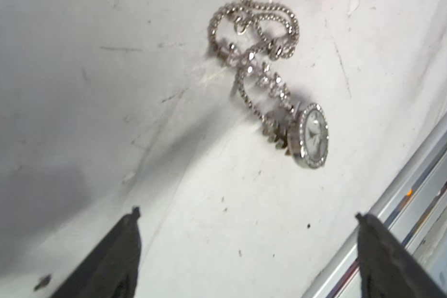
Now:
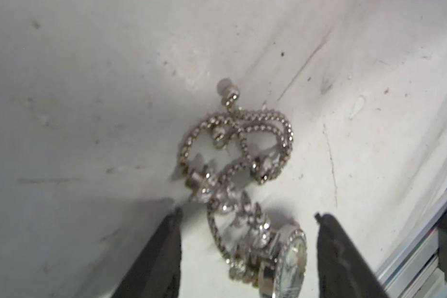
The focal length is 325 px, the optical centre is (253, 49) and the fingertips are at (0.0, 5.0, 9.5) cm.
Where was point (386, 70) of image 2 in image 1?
out of view
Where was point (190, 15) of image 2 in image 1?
out of view
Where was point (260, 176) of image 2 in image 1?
[275, 53]
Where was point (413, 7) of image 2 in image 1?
out of view
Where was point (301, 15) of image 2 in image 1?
out of view
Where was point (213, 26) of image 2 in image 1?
out of view
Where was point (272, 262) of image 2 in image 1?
[297, 129]
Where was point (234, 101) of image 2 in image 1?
out of view
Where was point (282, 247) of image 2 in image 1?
[304, 114]
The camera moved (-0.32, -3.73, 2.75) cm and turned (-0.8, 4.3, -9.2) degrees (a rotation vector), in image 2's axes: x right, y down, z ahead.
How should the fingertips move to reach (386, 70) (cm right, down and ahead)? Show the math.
Same point in image 1: out of view, so can't triangulate
Estimated depth ≈ 13.7 cm
Right of the camera = (x - centre x) · depth / focal length = (386 - 253) · 13.7 / 325 = 5.6 cm
Down from the camera = (y - centre y) · depth / focal length = (70 - 49) · 13.7 / 325 = 0.9 cm
From the fingertips = (right, down, depth) - fingertips = (5.6, 0.9, 13.7) - (0.0, 5.0, 9.5) = (5.6, -4.1, 4.2) cm
Is that point where the fingertips would close? no
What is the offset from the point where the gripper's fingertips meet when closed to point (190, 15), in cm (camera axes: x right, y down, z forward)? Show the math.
Same point in image 1: out of view, so can't triangulate
Estimated depth ≈ 8.3 cm
Right of the camera = (x - centre x) · depth / focal length = (190 - 253) · 8.3 / 325 = -1.6 cm
Down from the camera = (y - centre y) · depth / focal length = (15 - 49) · 8.3 / 325 = -0.9 cm
From the fingertips = (right, down, depth) - fingertips = (-1.6, -0.9, 8.3) - (0.0, 5.0, 9.5) = (-1.6, -5.9, -1.2) cm
Is that point where the fingertips would close? no
